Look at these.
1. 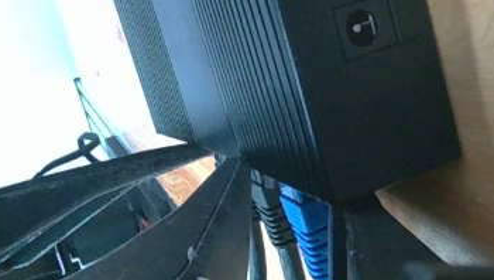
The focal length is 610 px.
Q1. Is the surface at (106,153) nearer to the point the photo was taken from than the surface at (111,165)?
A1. No.

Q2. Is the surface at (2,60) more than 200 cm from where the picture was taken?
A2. No.

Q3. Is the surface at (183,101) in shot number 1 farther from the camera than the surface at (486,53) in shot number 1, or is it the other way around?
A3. The surface at (183,101) in shot number 1.

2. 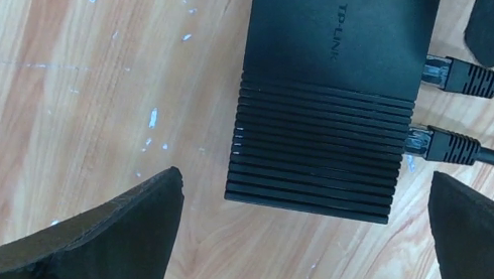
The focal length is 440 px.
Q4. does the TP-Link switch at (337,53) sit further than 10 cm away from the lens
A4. Yes.

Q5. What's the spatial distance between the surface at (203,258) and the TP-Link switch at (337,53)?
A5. 11.7 cm.

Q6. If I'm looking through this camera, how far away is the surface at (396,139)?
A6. 15.7 cm.

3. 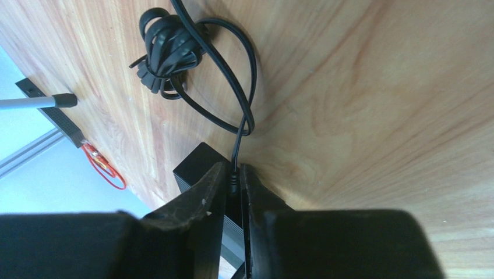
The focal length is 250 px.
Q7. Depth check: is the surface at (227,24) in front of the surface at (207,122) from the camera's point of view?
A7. Yes.

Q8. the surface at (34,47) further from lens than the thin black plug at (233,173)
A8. Yes.

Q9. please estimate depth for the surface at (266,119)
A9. 10.8 cm.

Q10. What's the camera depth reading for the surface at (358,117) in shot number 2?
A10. 15.7 cm.

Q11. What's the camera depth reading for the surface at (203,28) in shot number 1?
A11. 14.0 cm.

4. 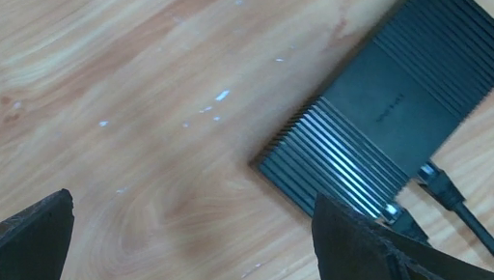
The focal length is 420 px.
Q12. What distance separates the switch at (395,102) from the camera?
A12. 22.5 cm.

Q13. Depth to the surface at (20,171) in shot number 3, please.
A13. 72.5 cm.

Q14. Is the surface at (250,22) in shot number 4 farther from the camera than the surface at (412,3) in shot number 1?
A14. Yes.

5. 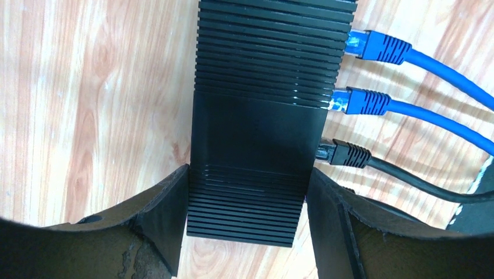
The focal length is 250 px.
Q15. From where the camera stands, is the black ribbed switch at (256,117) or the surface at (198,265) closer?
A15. The black ribbed switch at (256,117).

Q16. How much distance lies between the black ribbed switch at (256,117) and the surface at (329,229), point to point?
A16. 5.9 cm.

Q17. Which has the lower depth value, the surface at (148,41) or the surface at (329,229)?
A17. The surface at (329,229).

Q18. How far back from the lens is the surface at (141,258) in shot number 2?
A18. 11.7 cm.

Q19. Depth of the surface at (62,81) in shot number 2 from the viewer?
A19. 19.5 cm.

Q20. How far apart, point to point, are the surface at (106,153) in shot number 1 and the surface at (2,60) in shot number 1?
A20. 21.4 cm.

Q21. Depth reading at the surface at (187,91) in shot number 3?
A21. 13.6 cm.

